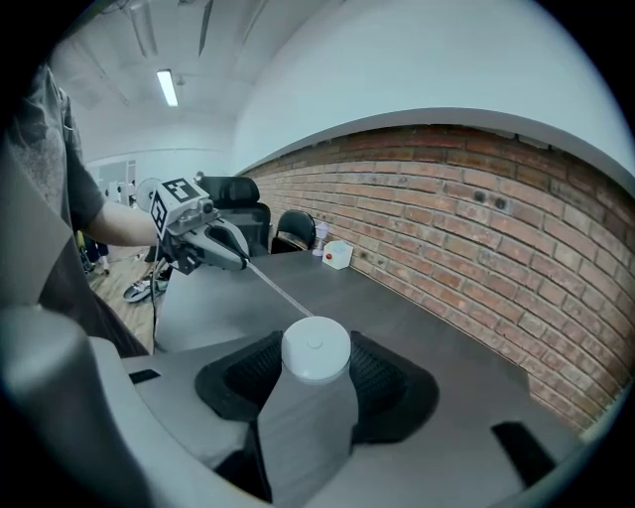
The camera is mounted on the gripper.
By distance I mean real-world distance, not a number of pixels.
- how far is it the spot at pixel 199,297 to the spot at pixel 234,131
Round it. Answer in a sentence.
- The distance separating the spot at pixel 199,297 and the spot at pixel 234,131 is roughly 424 cm.
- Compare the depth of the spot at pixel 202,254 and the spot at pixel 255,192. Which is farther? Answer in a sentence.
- Comparing how far the spot at pixel 202,254 and the spot at pixel 255,192 are from the camera, the farther is the spot at pixel 255,192.
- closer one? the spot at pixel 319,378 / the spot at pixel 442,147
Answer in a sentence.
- For the spot at pixel 319,378 versus the spot at pixel 442,147, closer to the camera is the spot at pixel 319,378.
